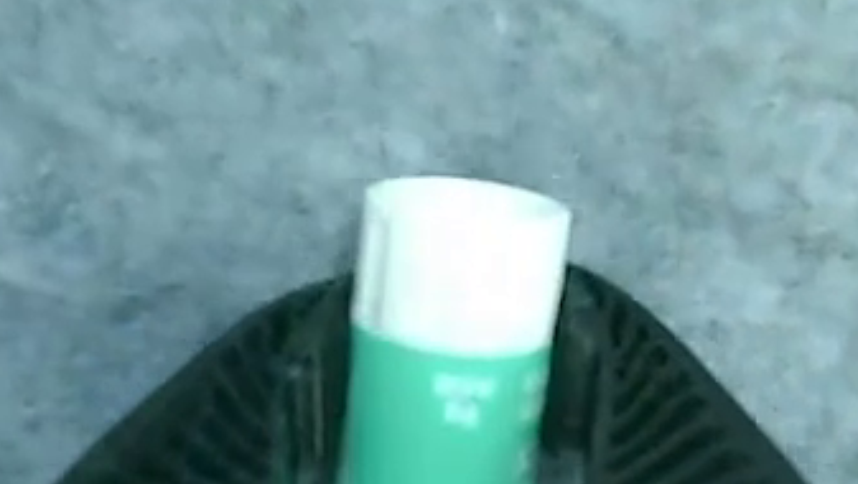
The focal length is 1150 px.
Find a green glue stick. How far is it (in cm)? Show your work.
Pixel: (441, 464)
Opposite edges: (346, 438), (536, 457)
Apparent size = √((536 - 346)² + (457 - 438)²) = 191 px
Real size ≈ 1.9 cm
Depth = focal length × real size / apparent size = 1150 × 1.9 / 191 = 11.4 cm
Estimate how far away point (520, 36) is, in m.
0.124
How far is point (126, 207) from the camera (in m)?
0.128
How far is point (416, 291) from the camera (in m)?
0.108
